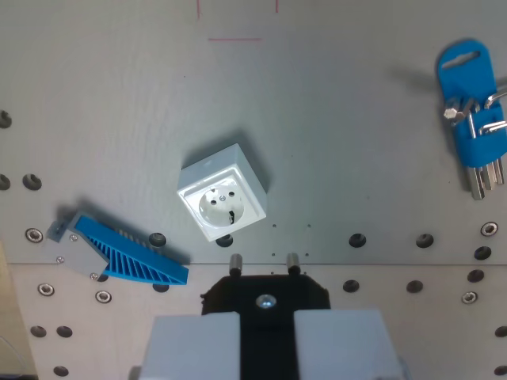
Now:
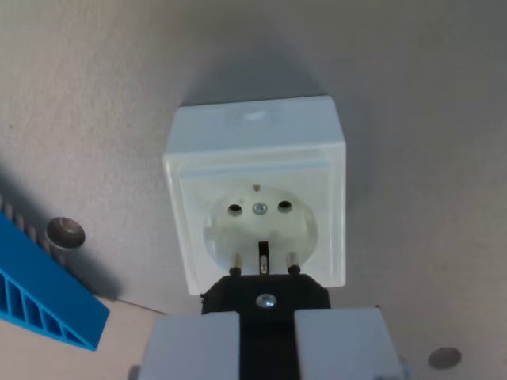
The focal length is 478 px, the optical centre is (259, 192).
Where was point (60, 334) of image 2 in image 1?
[168, 281]
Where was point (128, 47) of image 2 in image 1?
[153, 156]
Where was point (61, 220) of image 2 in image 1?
[153, 234]
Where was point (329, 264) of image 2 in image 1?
[253, 210]
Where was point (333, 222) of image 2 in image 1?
[246, 193]
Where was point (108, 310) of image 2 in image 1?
[188, 269]
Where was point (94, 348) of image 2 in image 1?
[185, 283]
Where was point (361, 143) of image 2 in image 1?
[259, 157]
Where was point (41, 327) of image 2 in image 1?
[160, 280]
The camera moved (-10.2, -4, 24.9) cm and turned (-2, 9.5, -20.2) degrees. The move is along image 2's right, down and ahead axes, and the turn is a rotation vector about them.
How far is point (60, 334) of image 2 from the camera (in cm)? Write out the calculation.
Same point in image 1: (168, 281)
Lens distortion: small
Corrected for the turn = (168, 281) rotated by (2, -9.5, 20.2) degrees = (61, 215)
Disparity in y = 215 - 334 = -119 px
Pixels from centre = 215 - 192 = 23 px
Depth = (focal length · move down - pixels from centre · move ahead) / disparity = (478 · (-4) - 23 · 24.9) / (-119) = (-1912 - 572.7) / (-119) = -2484.7 / (-119) = 20.9 cm
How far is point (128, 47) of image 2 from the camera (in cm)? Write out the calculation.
Same point in image 1: (153, 156)
Lens distortion: small
Corrected for the turn = (153, 156) rotated by (2, -9.5, 20.2) degrees = (90, 87)
Disparity in y = 87 - 47 = 40 px
Pixels from centre = 87 - 192 = -105 px
Depth = (focal length · move down - pixels from centre · move ahead) / disparity = (478 · (-4) - (-105) · 24.9) / 40 = (-1912 - (-2614.5)) / 40 = 702.5 / 40 = 17.6 cm
